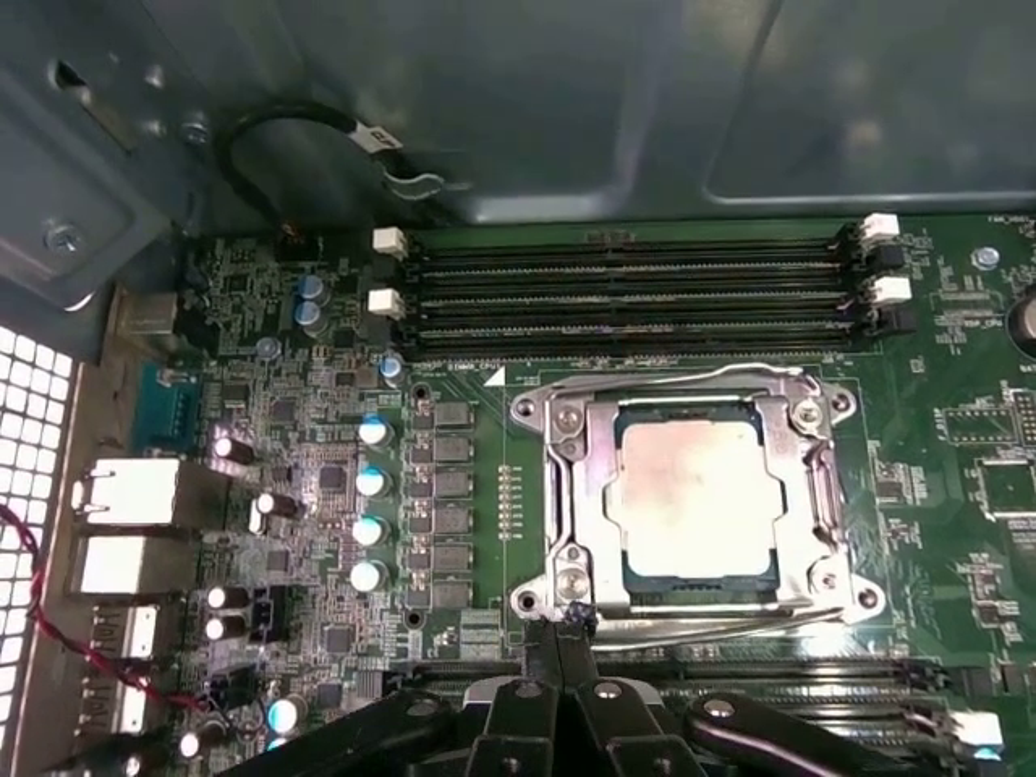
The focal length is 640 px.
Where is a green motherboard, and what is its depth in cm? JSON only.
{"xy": [471, 488], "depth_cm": 18.9}
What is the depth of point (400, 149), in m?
0.182
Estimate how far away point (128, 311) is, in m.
0.183
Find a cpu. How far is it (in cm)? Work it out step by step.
Pixel: (696, 494)
Opposite edges: (606, 499), (782, 499)
Size in pixels = 782 - 606 = 176 px
Actual size ~ 4.9 cm
Depth = focal length * actual size / size in pixels = 640 * 4.9 / 176 = 17.8 cm
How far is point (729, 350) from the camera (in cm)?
19.7
